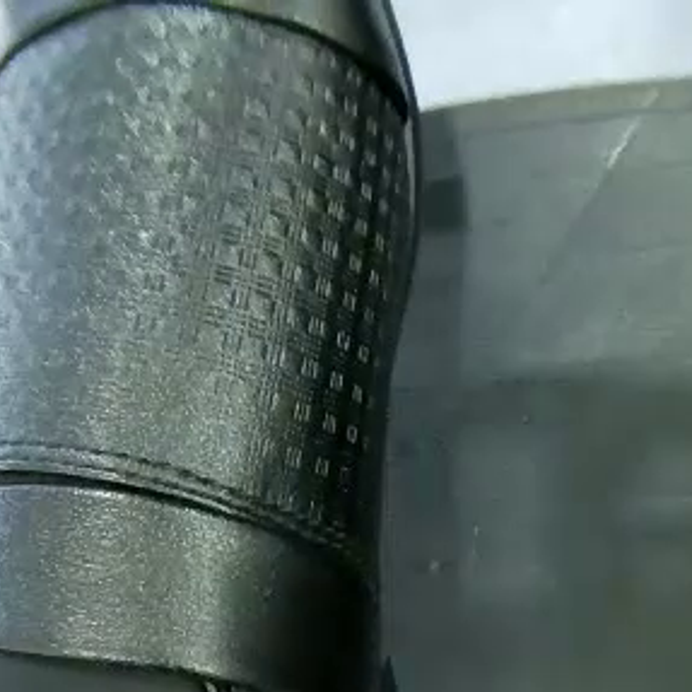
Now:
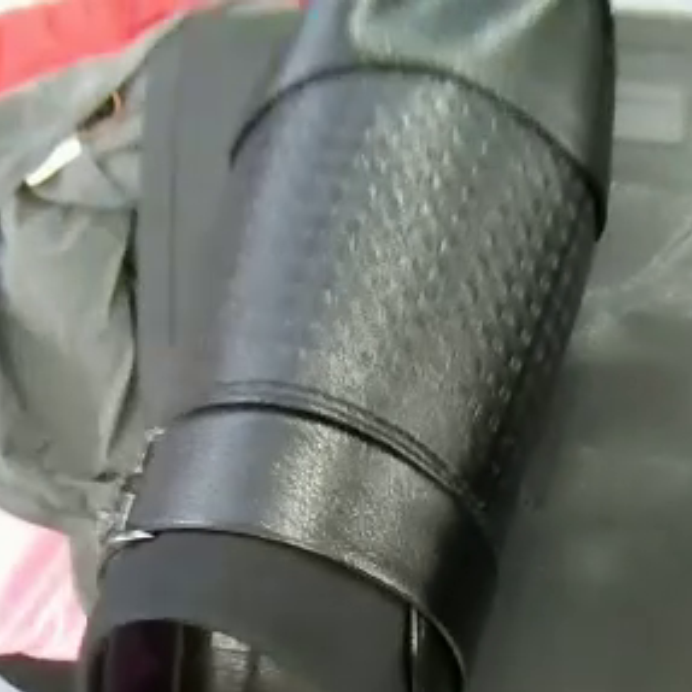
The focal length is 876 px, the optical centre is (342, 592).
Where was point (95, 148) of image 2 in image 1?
hidden
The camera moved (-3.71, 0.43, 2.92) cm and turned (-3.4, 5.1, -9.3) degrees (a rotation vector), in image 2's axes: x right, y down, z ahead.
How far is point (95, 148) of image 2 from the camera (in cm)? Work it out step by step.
Same point in image 1: hidden, so can't triangulate
Depth ≈ 43.0 cm
